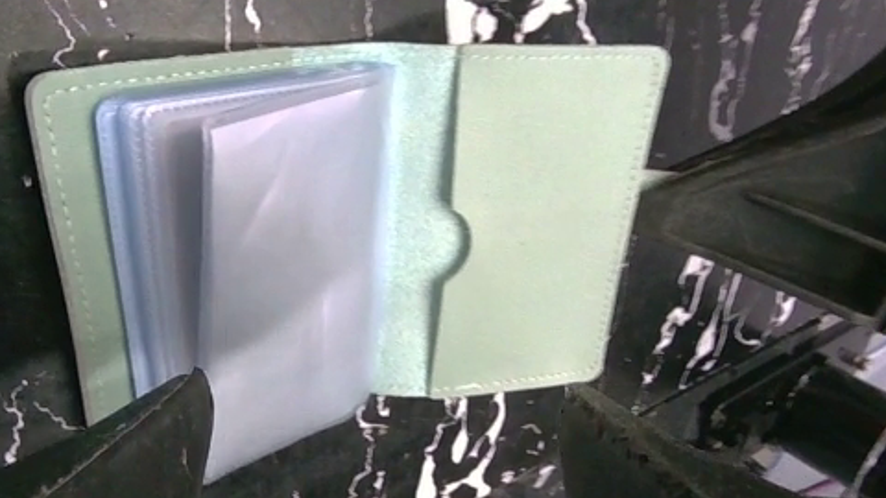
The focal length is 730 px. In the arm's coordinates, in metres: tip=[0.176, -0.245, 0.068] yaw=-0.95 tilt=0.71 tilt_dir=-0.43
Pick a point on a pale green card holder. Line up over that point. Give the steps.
Pale green card holder: pixel (519, 144)
Spot straight below the gripper: (281, 310)
Error right in the image: about 0.068 m
Error up in the image: about 0.031 m
Image right, in the arm's axes = (cos(yaw), sin(yaw)) = (cos(-0.95), sin(-0.95)) = (0.582, -0.813)
Image up, in the arm's axes = (-sin(yaw), cos(yaw)) = (0.813, 0.582)
Move = error right * image right + error up * image up = 0.068 * (0.582, -0.813) + 0.031 * (0.813, 0.582) = (0.065, -0.037) m
Target = tip + move = (0.176, -0.245) + (0.065, -0.037) = (0.241, -0.282) m
Length of the move = sqrt(0.065^2 + (-0.037)^2) = 0.075 m
Lined up already (within 0.02 m)? 0.075 >= 0.02, so no
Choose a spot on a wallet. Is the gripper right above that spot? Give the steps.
Wallet: pixel (335, 224)
Spot straight below the gripper: (281, 310)
Error right in the image: about 0.018 m
Error up in the image: about 0.018 m
Image right, in the arm's axes = (cos(yaw), sin(yaw)) = (cos(-0.95), sin(-0.95)) = (0.582, -0.813)
Image up, in the arm's axes = (-sin(yaw), cos(yaw)) = (0.813, 0.582)
Move = error right * image right + error up * image up = 0.018 * (0.582, -0.813) + 0.018 * (0.813, 0.582) = (0.025, -0.004) m
Target = tip + move = (0.176, -0.245) + (0.025, -0.004) = (0.201, -0.249) m
Length of the move = sqrt(0.025^2 + (-0.004)^2) = 0.025 m
Lined up (within 0.02 m)? 0.025 >= 0.02, so no
